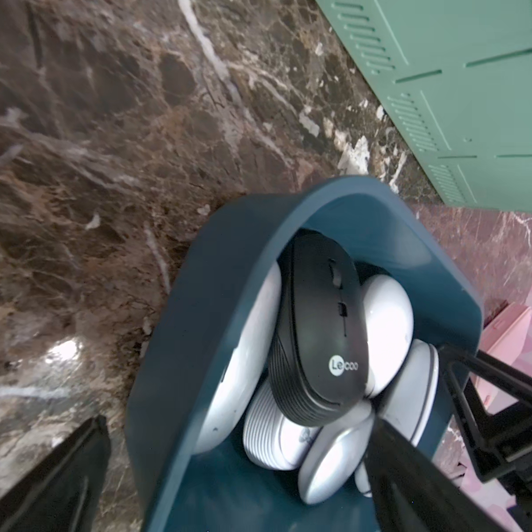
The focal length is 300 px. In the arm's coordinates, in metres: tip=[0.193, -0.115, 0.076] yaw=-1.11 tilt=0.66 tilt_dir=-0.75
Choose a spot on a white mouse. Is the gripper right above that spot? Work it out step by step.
White mouse: at (388, 309)
Going straight down, the gripper lands at: (158, 347)
Offset right in the image ≈ 0.136 m
Offset up in the image ≈ 0.000 m
Image right, in the arm's axes = (cos(yaw), sin(yaw)) = (cos(-1.11), sin(-1.11)) = (0.445, -0.896)
Image up, in the arm's axes = (-sin(yaw), cos(yaw)) = (0.896, 0.445)
Move = offset right * image right + offset up * image up = 0.136 * (0.445, -0.896) + 0.000 * (0.896, 0.445) = (0.061, -0.122) m
Target = tip + move = (0.193, -0.115) + (0.061, -0.122) = (0.254, -0.237) m
Length of the move = sqrt(0.061^2 + (-0.122)^2) = 0.136 m
Lined up (within 0.02 m)? 0.136 >= 0.02, so no
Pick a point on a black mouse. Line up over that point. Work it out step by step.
Black mouse: at (320, 351)
Going straight down, the gripper lands at: (158, 347)
Offset right in the image ≈ 0.060 m
Offset up in the image ≈ 0.000 m
Image right, in the arm's axes = (cos(yaw), sin(yaw)) = (cos(-1.11), sin(-1.11)) = (0.445, -0.896)
Image up, in the arm's axes = (-sin(yaw), cos(yaw)) = (0.896, 0.445)
Move = offset right * image right + offset up * image up = 0.060 * (0.445, -0.896) + 0.000 * (0.896, 0.445) = (0.027, -0.054) m
Target = tip + move = (0.193, -0.115) + (0.027, -0.054) = (0.220, -0.169) m
Length of the move = sqrt(0.027^2 + (-0.054)^2) = 0.060 m
Already lined up (within 0.02 m)? 0.060 >= 0.02, so no
